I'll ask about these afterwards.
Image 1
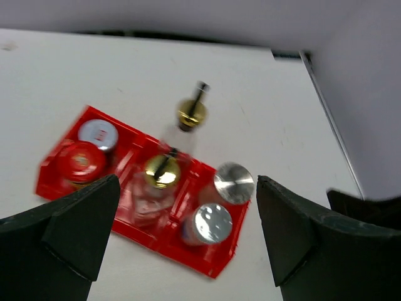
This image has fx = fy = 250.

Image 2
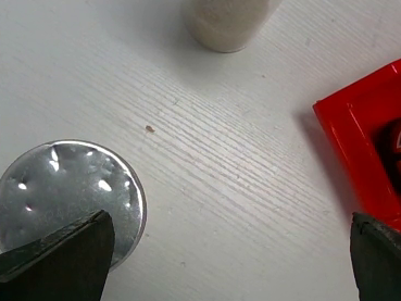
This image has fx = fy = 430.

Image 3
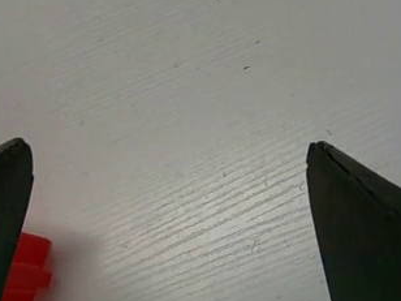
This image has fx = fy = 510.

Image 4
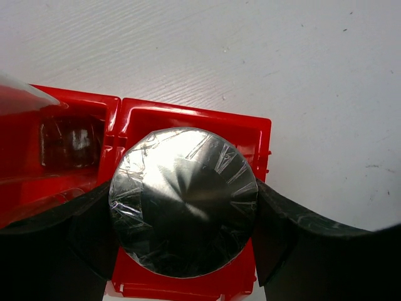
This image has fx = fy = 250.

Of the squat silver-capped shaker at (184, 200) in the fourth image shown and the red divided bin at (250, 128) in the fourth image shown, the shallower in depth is the squat silver-capped shaker.
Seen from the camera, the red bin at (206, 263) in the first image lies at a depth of 0.449 m.
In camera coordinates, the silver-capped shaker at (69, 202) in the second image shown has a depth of 0.170 m.
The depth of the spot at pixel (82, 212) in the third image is 0.359 m.
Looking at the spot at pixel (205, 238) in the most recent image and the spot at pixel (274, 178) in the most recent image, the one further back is the spot at pixel (274, 178) in the most recent image.
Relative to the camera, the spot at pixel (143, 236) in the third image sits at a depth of 0.345 m.
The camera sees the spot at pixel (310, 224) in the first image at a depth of 0.079 m.
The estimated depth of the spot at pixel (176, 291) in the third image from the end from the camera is 0.315 m.
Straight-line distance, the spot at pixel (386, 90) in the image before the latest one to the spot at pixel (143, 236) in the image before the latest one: 0.186 m.
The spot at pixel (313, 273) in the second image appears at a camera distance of 0.334 m.
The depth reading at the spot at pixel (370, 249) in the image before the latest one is 0.102 m.
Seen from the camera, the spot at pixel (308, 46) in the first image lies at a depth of 0.810 m.
